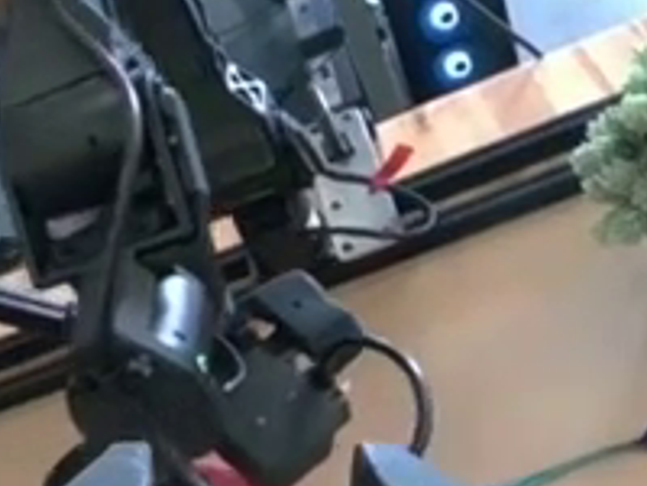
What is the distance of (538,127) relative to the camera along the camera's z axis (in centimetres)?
86.3

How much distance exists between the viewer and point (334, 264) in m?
0.823

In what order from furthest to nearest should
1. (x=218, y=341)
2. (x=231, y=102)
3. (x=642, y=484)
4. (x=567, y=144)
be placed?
(x=567, y=144) > (x=231, y=102) > (x=642, y=484) > (x=218, y=341)

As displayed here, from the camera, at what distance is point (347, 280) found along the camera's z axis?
82.7 centimetres

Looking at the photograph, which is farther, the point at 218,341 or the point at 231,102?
the point at 231,102

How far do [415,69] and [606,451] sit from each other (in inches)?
79.67

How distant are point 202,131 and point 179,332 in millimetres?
300

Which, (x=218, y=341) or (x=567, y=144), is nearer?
(x=218, y=341)

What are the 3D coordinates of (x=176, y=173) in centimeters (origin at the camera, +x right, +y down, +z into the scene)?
(-6.4, -2.9, 44.9)

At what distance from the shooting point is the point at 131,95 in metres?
0.425

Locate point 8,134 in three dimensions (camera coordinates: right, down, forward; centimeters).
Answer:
(-13.1, -4.5, 42.7)

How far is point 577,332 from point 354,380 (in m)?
0.151

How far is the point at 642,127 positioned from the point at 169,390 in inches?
13.40

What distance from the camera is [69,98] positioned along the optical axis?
0.427 meters

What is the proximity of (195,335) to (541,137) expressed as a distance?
1.584 feet

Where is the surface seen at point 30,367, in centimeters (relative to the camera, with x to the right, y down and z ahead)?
(-24.8, 10.5, 86.4)

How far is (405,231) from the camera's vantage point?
0.824 metres

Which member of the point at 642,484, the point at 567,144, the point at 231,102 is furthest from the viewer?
the point at 567,144

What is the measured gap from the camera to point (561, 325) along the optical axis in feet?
2.345

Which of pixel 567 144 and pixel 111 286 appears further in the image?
pixel 567 144

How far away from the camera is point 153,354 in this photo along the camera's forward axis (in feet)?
1.371

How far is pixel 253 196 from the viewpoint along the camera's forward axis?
0.763 meters

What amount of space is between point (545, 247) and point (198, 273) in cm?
38.0
